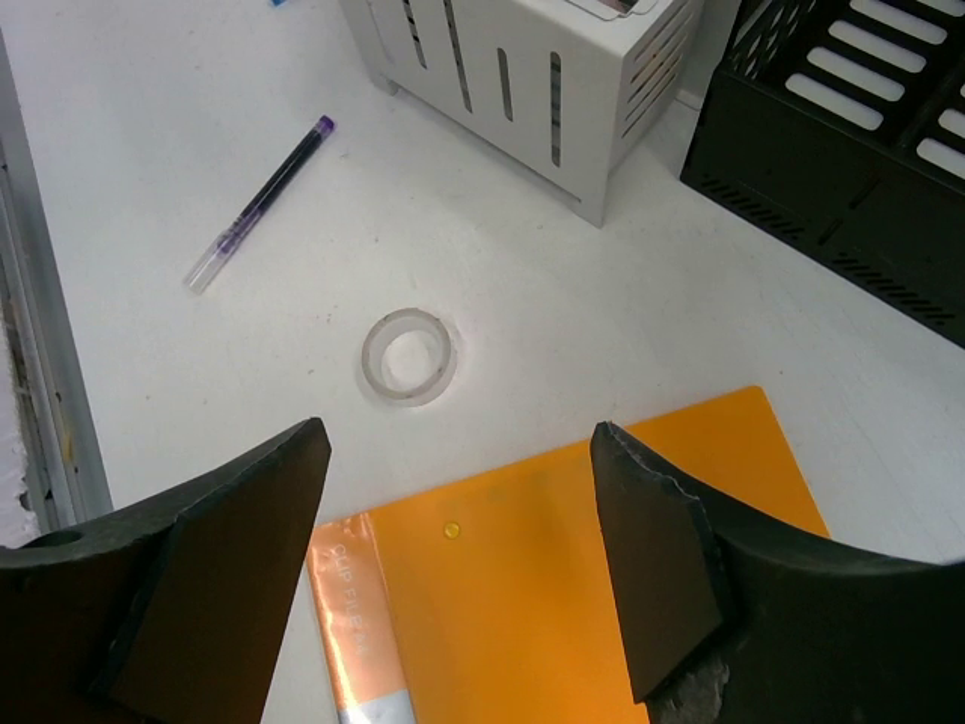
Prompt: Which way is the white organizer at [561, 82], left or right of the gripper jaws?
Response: right

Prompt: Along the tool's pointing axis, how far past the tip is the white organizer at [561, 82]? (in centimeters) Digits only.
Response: 18.0

